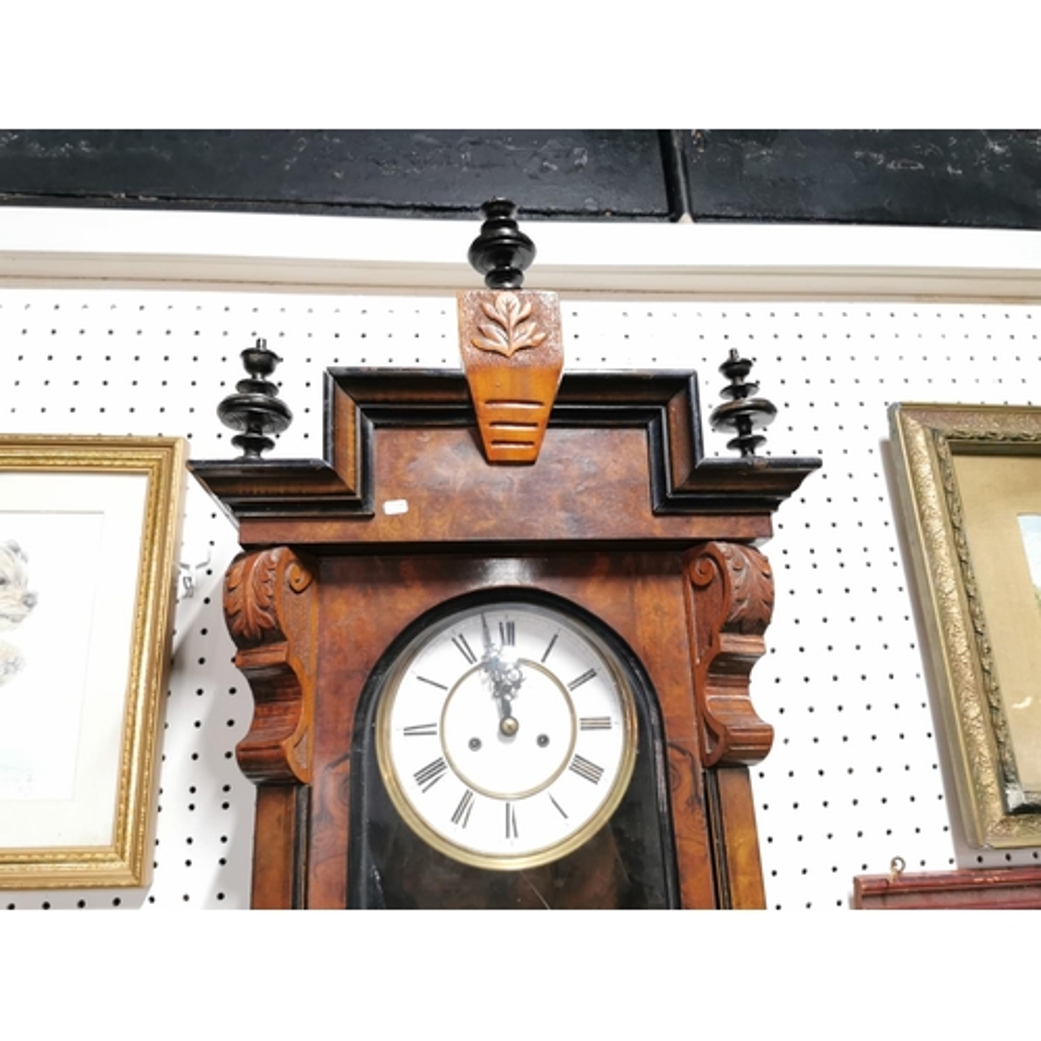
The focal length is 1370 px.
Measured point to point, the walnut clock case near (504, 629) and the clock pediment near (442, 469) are 11.6 cm apart.
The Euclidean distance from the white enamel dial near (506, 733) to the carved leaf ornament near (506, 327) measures 27.2 cm.
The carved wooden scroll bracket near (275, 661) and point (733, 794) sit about 30.9 cm from each other.
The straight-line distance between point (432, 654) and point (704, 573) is 19.1 cm.
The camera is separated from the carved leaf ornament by 93.0 cm.
